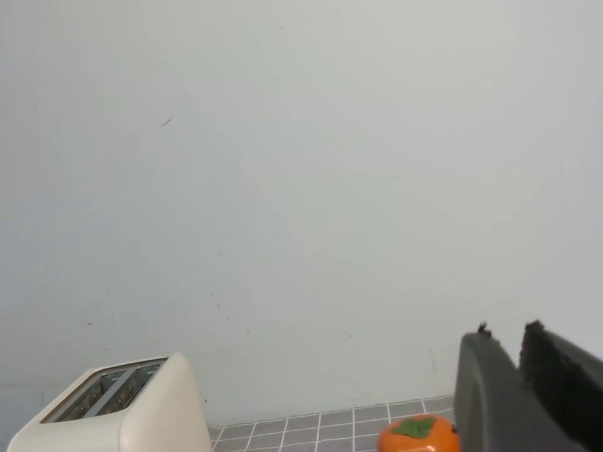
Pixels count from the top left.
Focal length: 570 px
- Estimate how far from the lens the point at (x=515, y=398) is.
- 3.5 in
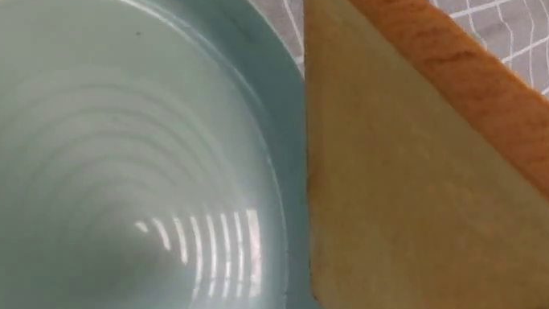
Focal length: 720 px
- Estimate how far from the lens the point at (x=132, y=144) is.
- 8.8 in
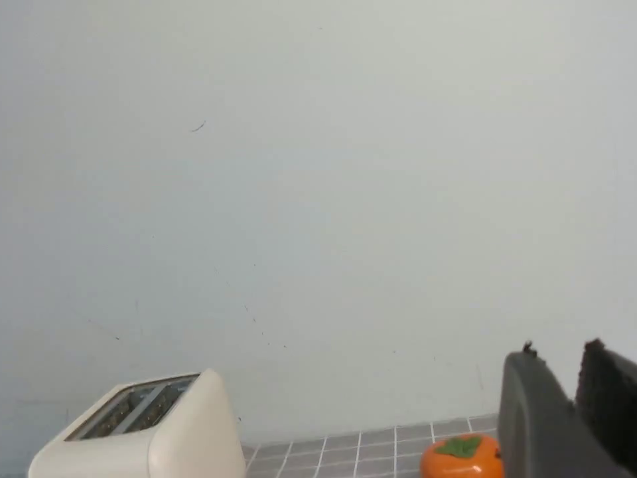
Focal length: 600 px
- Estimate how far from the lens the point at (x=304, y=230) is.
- 30.8 in
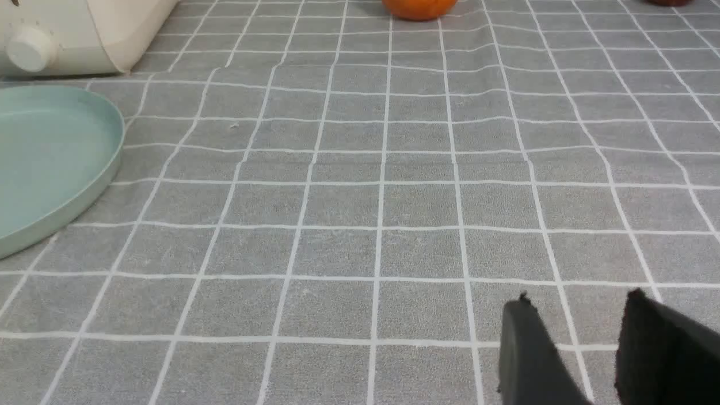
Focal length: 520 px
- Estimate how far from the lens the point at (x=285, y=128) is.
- 15.4 in
